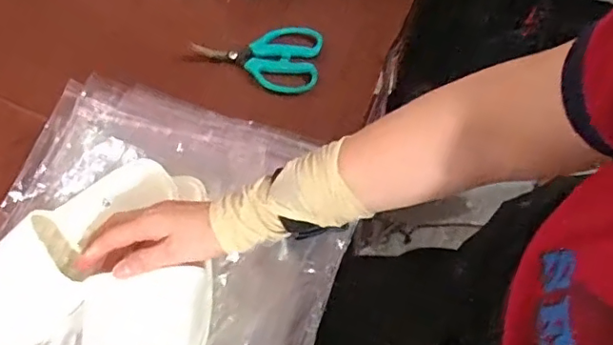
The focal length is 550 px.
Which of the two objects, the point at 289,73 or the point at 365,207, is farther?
the point at 289,73

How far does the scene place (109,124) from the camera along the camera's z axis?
23.15 inches

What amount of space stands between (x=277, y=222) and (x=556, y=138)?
223 millimetres

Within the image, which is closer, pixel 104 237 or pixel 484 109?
pixel 484 109

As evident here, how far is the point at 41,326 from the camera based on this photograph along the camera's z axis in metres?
0.49

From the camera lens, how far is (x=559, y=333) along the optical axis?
28.6 centimetres

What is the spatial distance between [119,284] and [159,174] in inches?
5.27

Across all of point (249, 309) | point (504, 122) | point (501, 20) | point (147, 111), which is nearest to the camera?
point (504, 122)

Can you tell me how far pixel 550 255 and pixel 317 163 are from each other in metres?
0.20

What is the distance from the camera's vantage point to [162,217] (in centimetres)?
47.3

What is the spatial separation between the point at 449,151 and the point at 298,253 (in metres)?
0.20

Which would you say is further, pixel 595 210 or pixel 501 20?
pixel 501 20

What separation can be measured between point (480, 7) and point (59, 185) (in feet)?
2.27

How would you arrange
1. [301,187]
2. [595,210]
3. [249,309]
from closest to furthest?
[595,210] → [301,187] → [249,309]

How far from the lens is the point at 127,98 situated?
62.4cm

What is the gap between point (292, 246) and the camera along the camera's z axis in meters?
0.54

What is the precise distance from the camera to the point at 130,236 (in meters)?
0.48

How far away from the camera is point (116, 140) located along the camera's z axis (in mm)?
570

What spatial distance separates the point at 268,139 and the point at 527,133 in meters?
0.29

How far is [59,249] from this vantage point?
541 mm

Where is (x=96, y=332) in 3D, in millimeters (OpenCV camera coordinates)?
(-177, 134, 465)

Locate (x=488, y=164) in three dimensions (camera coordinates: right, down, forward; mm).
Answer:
(133, -6, 403)

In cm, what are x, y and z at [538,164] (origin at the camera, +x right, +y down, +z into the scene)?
(16.4, -0.6, 39.1)
